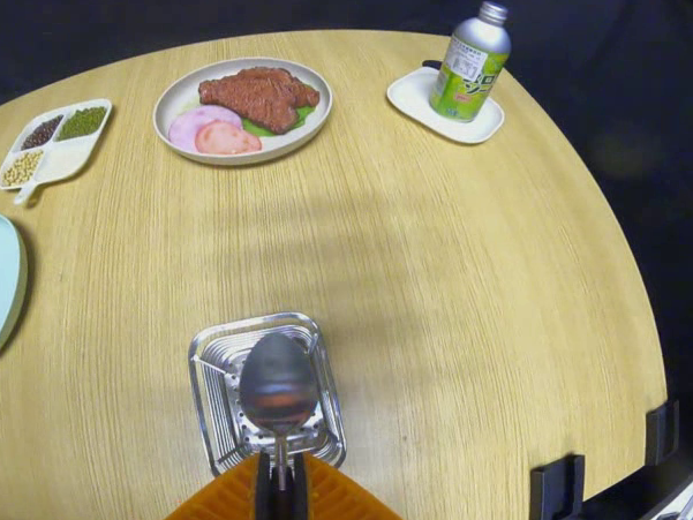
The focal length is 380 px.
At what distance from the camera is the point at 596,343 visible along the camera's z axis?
31.4cm

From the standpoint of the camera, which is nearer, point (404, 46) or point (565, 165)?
point (565, 165)

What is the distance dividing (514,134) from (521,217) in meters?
0.156

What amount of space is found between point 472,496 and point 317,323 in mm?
214

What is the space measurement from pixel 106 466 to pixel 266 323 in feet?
0.652

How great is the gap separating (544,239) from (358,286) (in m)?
0.214

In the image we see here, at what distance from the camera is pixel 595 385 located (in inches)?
11.56

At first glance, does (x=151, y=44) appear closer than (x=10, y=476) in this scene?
No

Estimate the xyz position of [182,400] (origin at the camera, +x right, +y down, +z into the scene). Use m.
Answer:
(-0.125, 0.124, 0.253)

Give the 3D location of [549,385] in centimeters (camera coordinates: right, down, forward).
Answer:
(18.9, 12.0, 29.0)

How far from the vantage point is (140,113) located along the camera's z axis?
0.401 meters

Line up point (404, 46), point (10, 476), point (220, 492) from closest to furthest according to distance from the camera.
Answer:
1. point (220, 492)
2. point (10, 476)
3. point (404, 46)

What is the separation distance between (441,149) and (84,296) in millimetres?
405

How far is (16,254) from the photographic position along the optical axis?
27.9 cm

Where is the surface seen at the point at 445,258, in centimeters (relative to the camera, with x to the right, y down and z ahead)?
(9.0, -0.3, 33.6)

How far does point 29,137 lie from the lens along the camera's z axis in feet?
1.191

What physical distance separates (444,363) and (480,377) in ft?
0.117

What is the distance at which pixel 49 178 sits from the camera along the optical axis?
1.079 ft

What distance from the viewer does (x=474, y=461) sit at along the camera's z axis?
254mm

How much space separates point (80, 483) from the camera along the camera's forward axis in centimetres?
20.4

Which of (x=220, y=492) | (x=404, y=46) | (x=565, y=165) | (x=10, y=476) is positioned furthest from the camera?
(x=404, y=46)

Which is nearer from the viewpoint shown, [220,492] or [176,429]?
[220,492]

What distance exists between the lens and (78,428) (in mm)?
228
